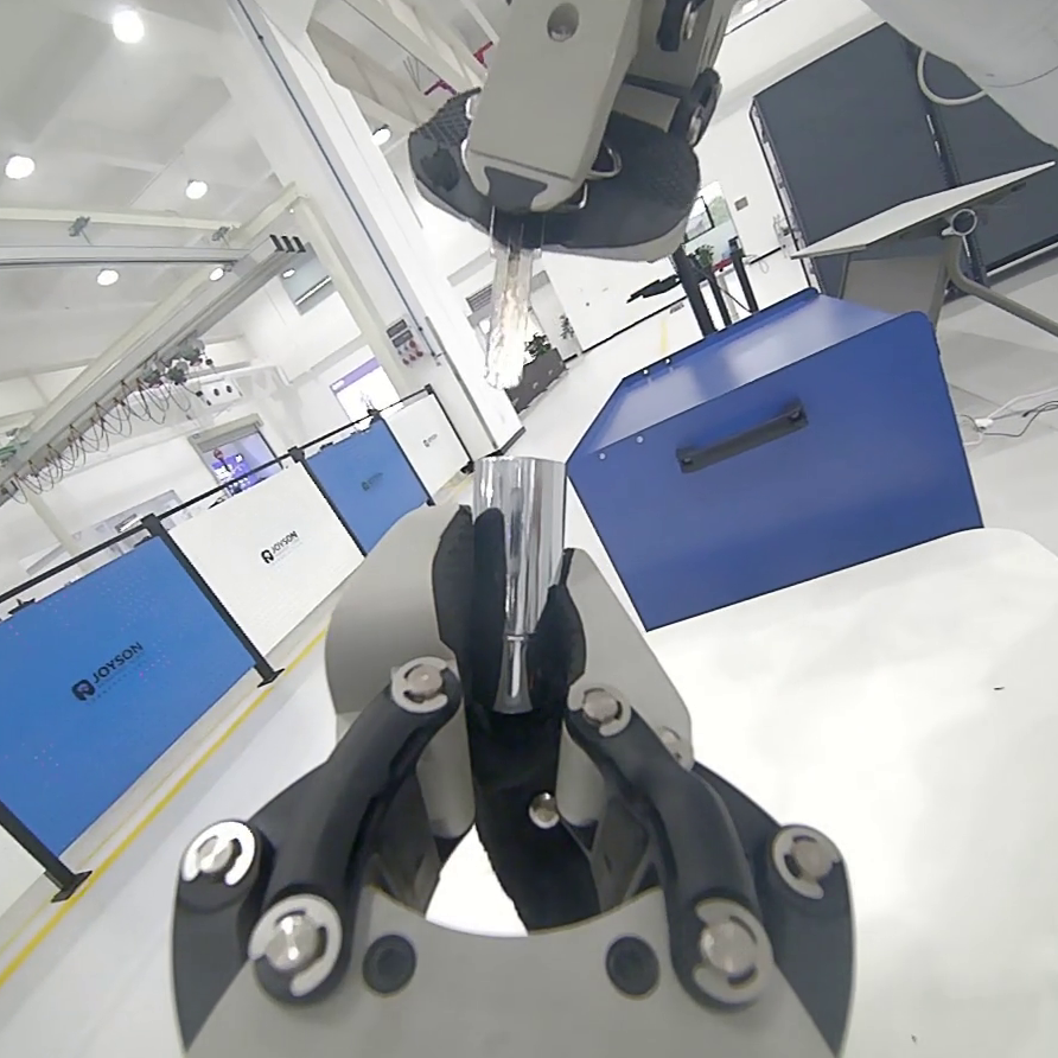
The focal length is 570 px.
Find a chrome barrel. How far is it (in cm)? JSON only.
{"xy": [521, 596], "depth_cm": 10.9}
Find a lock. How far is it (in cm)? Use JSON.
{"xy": [521, 501], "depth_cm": 11.6}
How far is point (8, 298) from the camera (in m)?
4.429
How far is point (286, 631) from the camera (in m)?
3.838
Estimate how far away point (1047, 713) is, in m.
0.352
